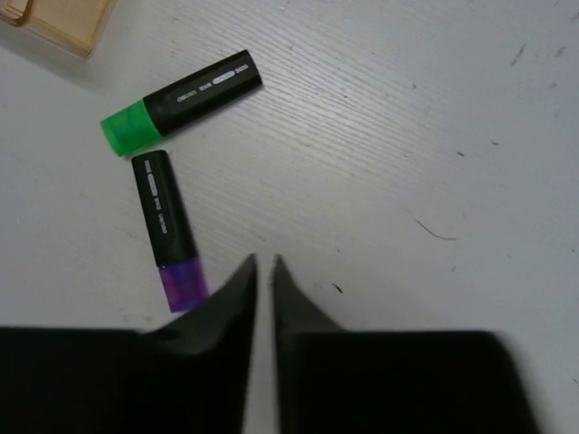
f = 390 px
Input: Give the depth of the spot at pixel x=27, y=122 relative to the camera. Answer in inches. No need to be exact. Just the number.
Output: 10
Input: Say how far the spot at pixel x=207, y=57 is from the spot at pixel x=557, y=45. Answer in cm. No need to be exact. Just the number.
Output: 22
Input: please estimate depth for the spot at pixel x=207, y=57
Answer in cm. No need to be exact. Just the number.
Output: 25
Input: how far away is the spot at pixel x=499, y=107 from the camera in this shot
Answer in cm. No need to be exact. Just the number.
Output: 24
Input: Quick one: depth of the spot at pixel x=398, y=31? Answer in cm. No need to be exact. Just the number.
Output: 24
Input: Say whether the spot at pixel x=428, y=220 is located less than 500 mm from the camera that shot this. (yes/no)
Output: yes
